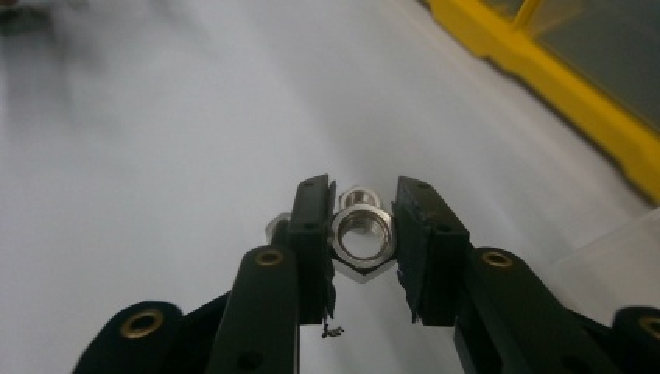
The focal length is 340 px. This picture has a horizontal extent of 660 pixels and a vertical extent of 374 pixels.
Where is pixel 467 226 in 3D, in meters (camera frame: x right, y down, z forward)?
(0.073, 0.020, 0.176)

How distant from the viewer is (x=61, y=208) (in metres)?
0.186

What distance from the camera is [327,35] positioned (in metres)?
0.251

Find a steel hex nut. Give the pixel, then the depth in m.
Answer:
(360, 243), 0.173 m

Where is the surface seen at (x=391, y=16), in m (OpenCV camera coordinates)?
(0.049, -0.132, 0.260)

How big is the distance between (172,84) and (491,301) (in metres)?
0.235

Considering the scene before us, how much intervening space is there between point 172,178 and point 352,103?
11.9 centimetres

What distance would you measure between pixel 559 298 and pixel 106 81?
0.299 meters

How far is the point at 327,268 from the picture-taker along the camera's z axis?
8.1cm

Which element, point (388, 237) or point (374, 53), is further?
point (374, 53)

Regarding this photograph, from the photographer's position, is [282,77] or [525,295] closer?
[525,295]

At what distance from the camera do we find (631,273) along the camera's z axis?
16.2cm

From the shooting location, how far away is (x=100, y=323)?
157mm

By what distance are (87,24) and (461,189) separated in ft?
0.985

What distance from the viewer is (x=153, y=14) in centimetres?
26.5

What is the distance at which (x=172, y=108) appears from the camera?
8.62 inches

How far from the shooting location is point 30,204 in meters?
0.187

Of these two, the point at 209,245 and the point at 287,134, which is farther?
the point at 287,134
